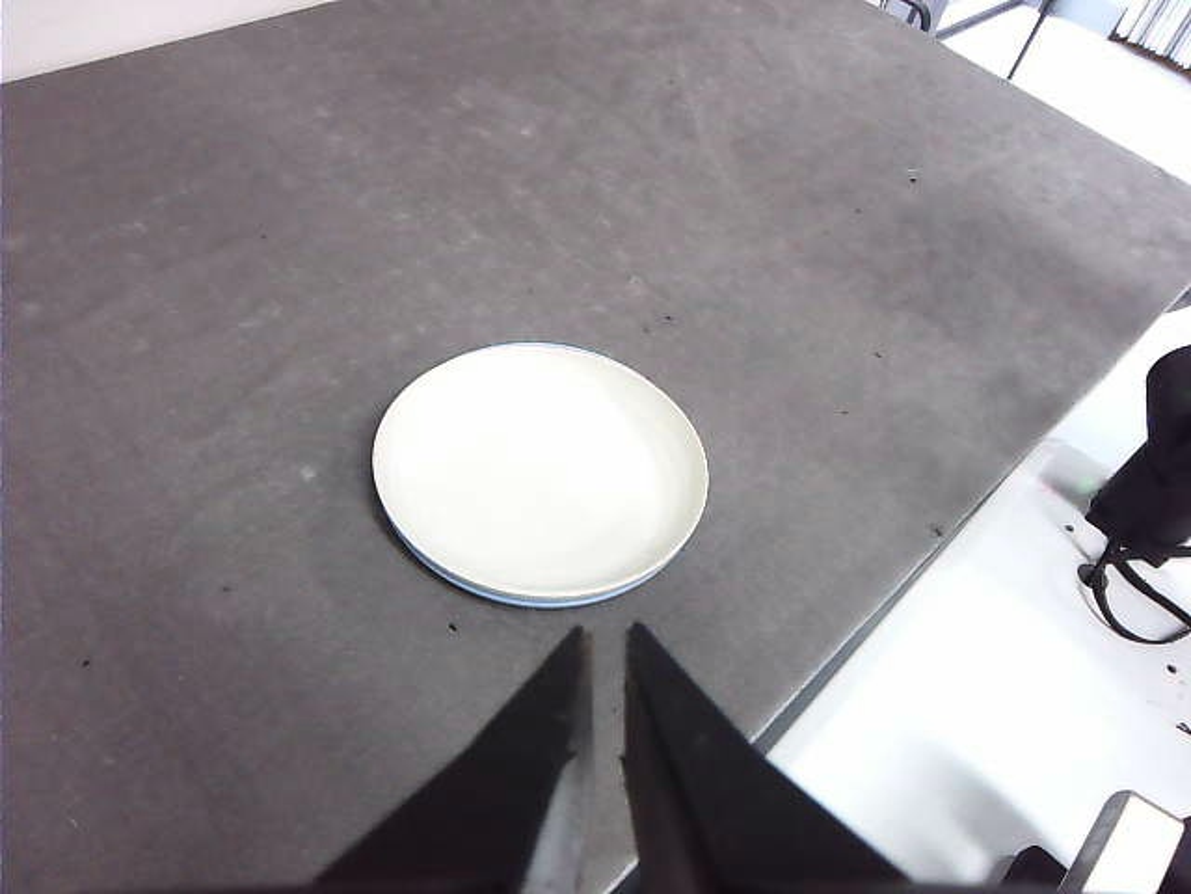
Determine the physical width of the white plate located at (540,468). I need it in centimeters. approximately 20.7 cm
Judging by the image, how wide do you think the blue plate located at (486,591) is? I need it in centimeters. approximately 20.7 cm
Is the blue plate located at (486,591) or is the desk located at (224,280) the farther one from the camera? the desk
